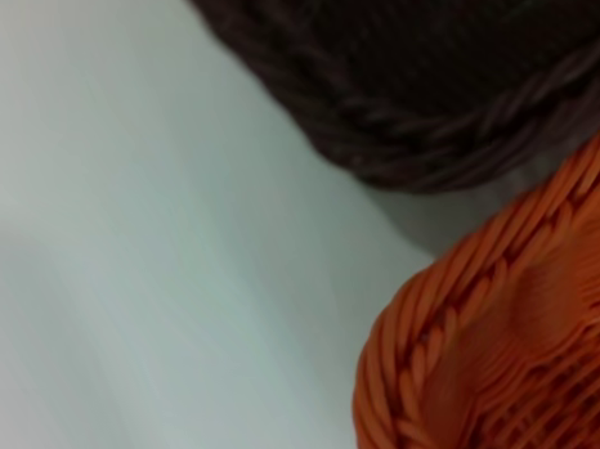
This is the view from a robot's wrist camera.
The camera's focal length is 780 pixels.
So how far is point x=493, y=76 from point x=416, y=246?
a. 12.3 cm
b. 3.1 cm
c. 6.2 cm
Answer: c. 6.2 cm
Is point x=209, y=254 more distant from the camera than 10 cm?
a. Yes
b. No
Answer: a. Yes
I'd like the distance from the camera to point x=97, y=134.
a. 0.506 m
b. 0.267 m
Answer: b. 0.267 m
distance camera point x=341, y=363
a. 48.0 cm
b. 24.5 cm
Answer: b. 24.5 cm
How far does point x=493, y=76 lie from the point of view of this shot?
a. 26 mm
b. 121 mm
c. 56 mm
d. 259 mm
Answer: d. 259 mm
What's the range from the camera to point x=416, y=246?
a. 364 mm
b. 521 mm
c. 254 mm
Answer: c. 254 mm
